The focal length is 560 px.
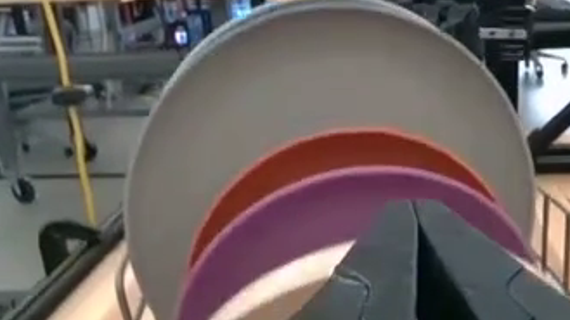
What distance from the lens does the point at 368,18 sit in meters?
0.353

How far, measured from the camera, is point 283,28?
0.351 meters

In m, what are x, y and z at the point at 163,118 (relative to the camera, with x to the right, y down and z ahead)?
(-0.073, -0.026, 0.357)

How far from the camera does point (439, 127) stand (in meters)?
0.360

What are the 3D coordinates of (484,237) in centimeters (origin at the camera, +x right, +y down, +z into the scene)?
(3.1, 1.2, 8.4)

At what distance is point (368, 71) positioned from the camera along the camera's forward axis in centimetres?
35.6

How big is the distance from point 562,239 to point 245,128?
447mm

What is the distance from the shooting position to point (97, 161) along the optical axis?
3.203 metres

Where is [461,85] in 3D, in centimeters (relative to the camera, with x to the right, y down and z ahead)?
(11.8, -4.9, 36.0)

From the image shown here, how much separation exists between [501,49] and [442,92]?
28.3cm

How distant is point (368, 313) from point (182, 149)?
303 mm

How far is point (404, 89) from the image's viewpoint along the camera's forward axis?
1.172ft

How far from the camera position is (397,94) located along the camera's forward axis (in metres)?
0.357

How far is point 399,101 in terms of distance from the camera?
1.173ft

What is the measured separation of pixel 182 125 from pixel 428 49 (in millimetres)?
164

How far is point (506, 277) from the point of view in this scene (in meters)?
0.070

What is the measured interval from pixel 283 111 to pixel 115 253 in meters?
0.414
